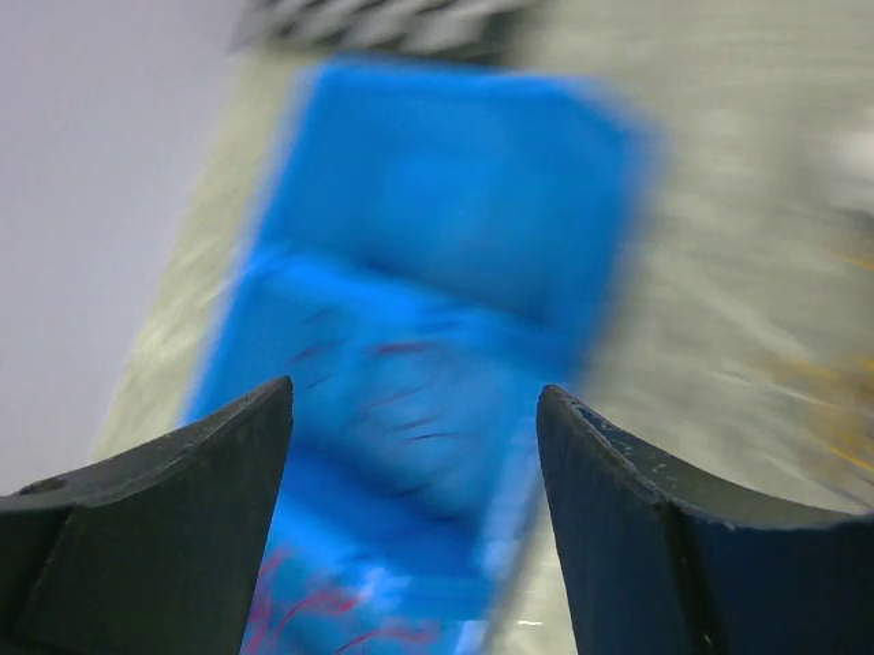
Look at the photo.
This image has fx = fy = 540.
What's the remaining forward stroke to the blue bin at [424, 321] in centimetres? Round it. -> roughly 12cm
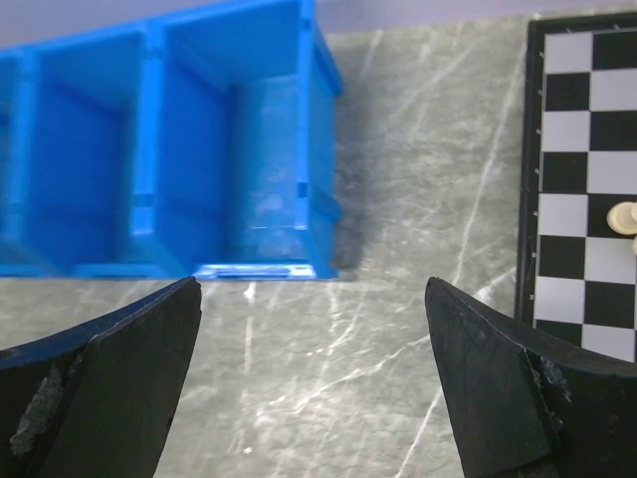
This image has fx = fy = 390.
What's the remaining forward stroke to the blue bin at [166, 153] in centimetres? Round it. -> roughly 20cm
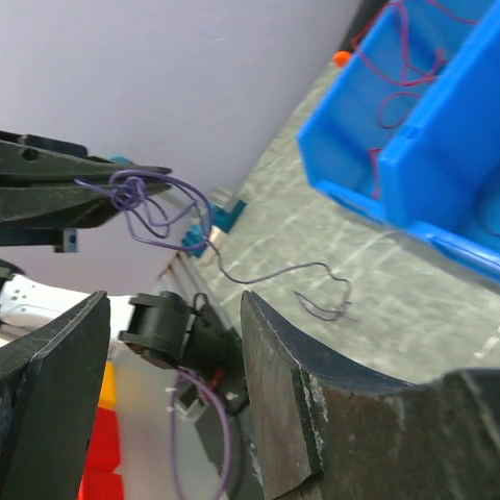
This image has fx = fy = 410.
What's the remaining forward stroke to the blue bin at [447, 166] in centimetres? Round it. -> roughly 21cm
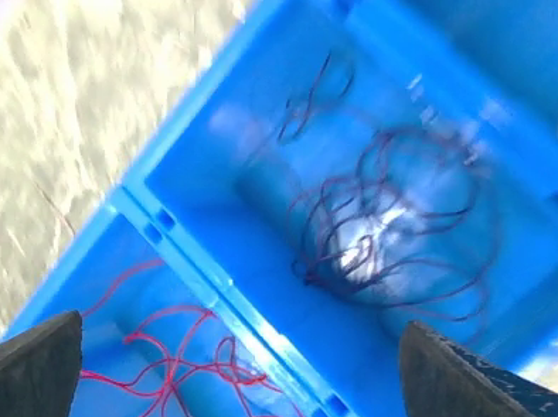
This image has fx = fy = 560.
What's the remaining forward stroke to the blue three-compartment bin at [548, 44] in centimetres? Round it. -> roughly 23cm
